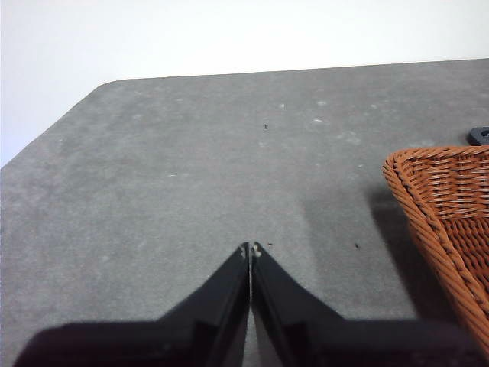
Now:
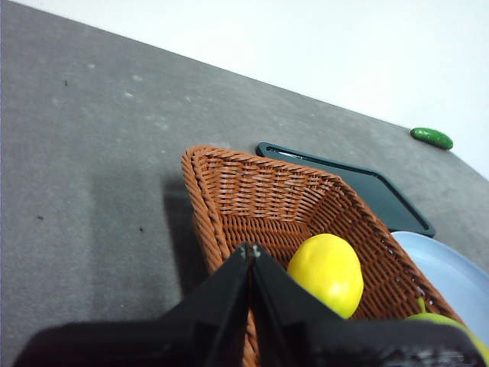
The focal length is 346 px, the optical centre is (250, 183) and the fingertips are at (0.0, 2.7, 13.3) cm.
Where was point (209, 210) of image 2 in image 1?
[428, 217]
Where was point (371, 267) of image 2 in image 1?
out of view
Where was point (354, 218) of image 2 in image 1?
out of view
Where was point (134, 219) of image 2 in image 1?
[347, 236]
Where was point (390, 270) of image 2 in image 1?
out of view
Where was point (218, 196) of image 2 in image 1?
[433, 201]
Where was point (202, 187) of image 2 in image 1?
[412, 194]
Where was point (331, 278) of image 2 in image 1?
out of view
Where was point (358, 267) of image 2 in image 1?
out of view
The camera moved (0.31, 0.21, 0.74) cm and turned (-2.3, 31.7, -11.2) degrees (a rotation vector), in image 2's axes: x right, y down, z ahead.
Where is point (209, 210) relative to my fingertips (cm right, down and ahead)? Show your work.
In image 1: (428, 217)
Lens distortion: small
With the camera's turn undone = (428, 217) rotated by (2.3, -31.7, 11.2) degrees = (216, 212)
Parallax in x = 216 - 209 = 7 px, too small to triangulate
Estimated depth ≈ 23.9 cm
Right of the camera = (x - centre x) × depth / focal length = (209 - 250) × 23.9 / 346 = -2.8 cm
Down from the camera = (y - centre y) × depth / focal length = (210 - 183) × 23.9 / 346 = 1.9 cm
Offset = (right, down, depth) - fingertips = (-2.8, 1.9, 23.9) - (0.0, 2.7, 13.3) = (-2.8, -0.8, 10.6) cm
Is that point where the fingertips would close? no
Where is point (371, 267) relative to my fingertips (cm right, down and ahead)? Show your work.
In image 1: out of view, so can't triangulate
Estimated depth ≈ 32.1 cm
Right of the camera = (x - centre x) × depth / focal length = (371 - 250) × 32.1 / 346 = 11.2 cm
Down from the camera = (y - centre y) × depth / focal length = (267 - 183) × 32.1 / 346 = 7.8 cm
Offset = (right, down, depth) - fingertips = (11.2, 7.8, 32.1) - (0.0, 2.7, 13.3) = (11.2, 5.1, 18.8) cm
Is that point where the fingertips would close? no
